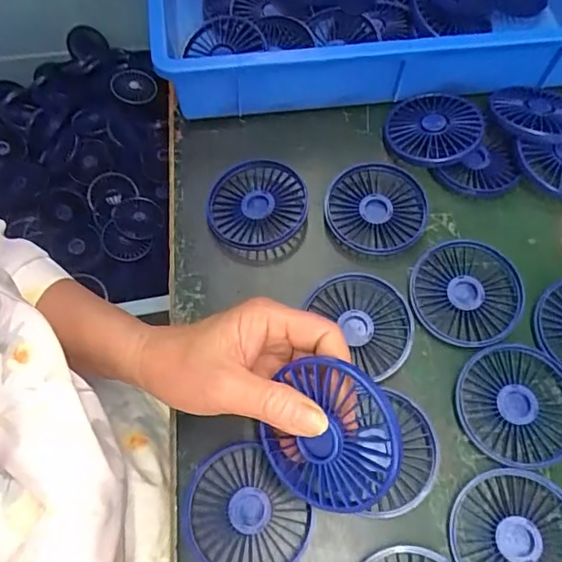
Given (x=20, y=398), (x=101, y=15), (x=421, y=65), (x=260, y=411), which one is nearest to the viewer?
(x=20, y=398)

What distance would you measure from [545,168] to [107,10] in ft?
3.178

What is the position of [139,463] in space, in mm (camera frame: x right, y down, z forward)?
(-106, 137, 394)

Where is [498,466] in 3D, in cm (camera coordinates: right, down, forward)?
(15.5, 13.2, 37.6)

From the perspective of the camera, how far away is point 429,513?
36.9 centimetres

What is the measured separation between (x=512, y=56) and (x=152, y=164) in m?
0.672

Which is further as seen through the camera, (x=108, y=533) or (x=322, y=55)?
(x=322, y=55)

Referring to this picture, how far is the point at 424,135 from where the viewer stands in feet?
1.577

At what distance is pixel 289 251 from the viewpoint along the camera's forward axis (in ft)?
1.521

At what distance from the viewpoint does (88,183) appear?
934mm

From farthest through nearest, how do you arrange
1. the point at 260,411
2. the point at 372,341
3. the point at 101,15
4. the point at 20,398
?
the point at 101,15
the point at 372,341
the point at 260,411
the point at 20,398

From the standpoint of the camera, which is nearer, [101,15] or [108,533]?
[108,533]

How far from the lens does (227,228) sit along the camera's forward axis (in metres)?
0.460

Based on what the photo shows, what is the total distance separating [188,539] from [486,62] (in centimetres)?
46.6

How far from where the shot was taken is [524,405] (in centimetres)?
39.0

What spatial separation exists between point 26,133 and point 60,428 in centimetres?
88.3

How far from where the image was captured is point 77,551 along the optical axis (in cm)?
25.2

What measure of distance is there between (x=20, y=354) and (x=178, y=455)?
0.543 ft

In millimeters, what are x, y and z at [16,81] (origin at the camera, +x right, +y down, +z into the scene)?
(-552, -416, 1078)

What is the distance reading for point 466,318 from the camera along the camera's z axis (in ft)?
1.394

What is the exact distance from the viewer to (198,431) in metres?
0.389

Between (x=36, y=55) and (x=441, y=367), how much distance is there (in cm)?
109.3
